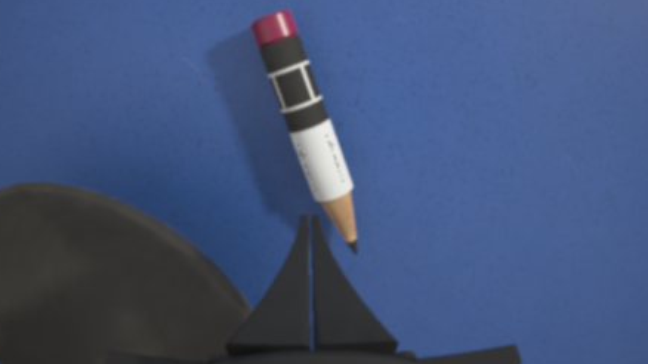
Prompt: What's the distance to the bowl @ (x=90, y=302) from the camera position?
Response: ~194 mm

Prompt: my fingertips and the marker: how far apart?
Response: ~41 mm

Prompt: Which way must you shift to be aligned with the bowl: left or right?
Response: Left

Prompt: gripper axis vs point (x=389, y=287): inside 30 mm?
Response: No

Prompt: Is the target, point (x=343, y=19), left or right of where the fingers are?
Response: Right

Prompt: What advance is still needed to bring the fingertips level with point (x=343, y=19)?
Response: ~66 mm

